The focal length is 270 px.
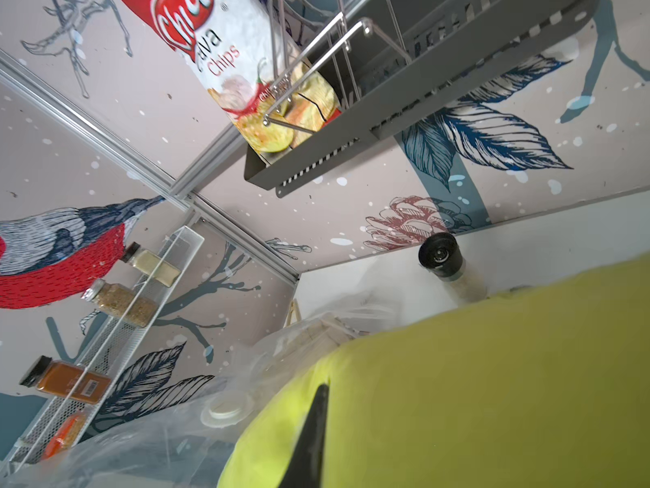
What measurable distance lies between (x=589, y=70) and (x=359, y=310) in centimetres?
53.7

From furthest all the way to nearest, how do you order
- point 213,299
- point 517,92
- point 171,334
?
point 213,299
point 171,334
point 517,92

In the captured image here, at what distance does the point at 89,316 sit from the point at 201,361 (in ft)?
0.846

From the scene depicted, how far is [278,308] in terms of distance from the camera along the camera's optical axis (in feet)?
3.027

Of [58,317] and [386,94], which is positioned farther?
[58,317]

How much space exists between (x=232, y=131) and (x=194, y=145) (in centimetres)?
18.2

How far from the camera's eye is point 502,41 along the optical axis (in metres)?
0.203

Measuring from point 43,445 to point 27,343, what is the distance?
0.176 metres

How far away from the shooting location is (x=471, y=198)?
527mm

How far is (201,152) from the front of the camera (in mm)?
643

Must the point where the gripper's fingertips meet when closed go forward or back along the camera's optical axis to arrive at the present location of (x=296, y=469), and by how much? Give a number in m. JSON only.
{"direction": "back", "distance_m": 0.031}

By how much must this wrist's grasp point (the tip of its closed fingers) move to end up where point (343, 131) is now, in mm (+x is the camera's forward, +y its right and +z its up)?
(205, 15, 165)

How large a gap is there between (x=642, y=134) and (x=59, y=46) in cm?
97.0

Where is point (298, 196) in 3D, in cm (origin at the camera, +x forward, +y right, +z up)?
(68.2, -6.2, 11.1)

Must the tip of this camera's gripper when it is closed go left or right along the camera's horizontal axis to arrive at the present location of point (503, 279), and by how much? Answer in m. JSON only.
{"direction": "right", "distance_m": 0.296}

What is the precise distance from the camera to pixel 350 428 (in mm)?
75

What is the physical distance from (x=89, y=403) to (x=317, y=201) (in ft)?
1.810

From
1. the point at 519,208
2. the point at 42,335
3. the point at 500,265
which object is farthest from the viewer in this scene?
the point at 42,335

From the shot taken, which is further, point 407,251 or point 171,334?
point 171,334

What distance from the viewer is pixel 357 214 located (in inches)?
26.24

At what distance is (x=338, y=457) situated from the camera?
0.067m

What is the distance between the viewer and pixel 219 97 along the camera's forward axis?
32.6 centimetres

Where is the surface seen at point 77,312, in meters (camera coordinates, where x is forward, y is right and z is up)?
(0.593, -0.504, -0.131)

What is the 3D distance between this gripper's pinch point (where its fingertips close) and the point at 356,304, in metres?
0.571

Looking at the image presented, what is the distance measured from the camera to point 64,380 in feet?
1.562

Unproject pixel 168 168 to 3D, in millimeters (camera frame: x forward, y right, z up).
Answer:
(712, -391, 177)

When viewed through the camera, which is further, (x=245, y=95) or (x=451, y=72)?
(x=245, y=95)
